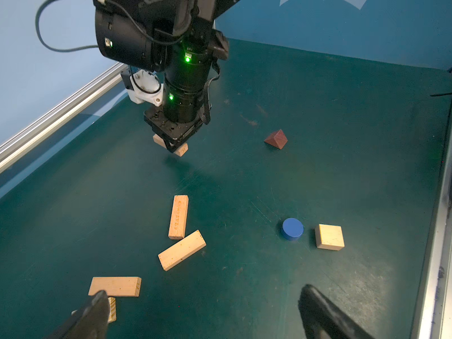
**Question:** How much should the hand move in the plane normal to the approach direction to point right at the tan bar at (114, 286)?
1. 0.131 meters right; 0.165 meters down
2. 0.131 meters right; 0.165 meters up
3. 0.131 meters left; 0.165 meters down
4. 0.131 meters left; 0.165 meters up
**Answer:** 3

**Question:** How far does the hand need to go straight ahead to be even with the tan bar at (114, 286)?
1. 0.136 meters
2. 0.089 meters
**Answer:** 1

